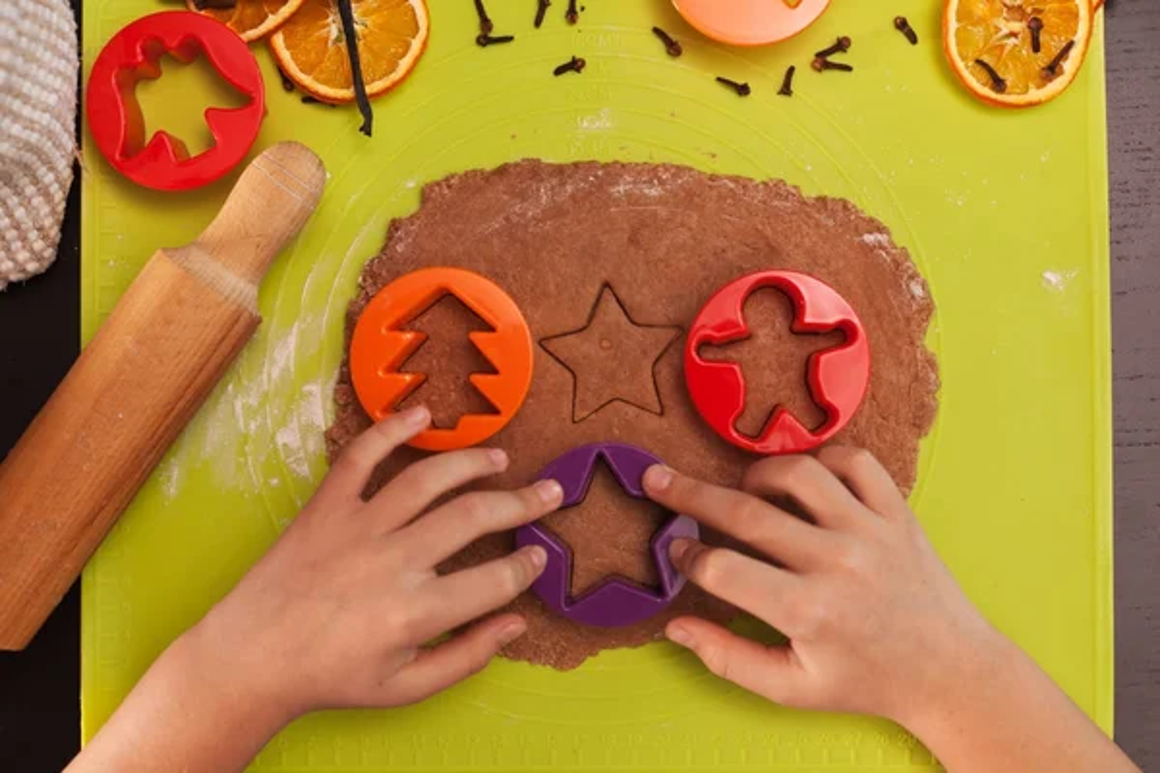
From where this photo was taken, how far away is the purple star cookie cutter at 609,590 in m? Number only.

0.561

How far is the orange christmas tree cookie cutter at 401,344 away from the purple star cookie cutter at 609,590 in m? Number only.

0.125

Given 0.91 meters, is the orange christmas tree cookie cutter at 401,344 nearer the camera than that? Reply YES or NO.

YES

Is the separation between the surface at 167,312 and the camera under 0.27 meters? Reply YES or NO.

NO

What's the spatial distance between the surface at 820,14 and the surface at 167,312 in m? Number only.

0.283

I want to know how far the surface at 820,14 is from the camera. I need it in m. Number only.

0.585

Estimate the camera's range to the surface at 20,57. I need it in m. Number only.

0.514

How much distance lies between the surface at 306,439 and the surface at 20,57, point to point in m? Number only.

0.179

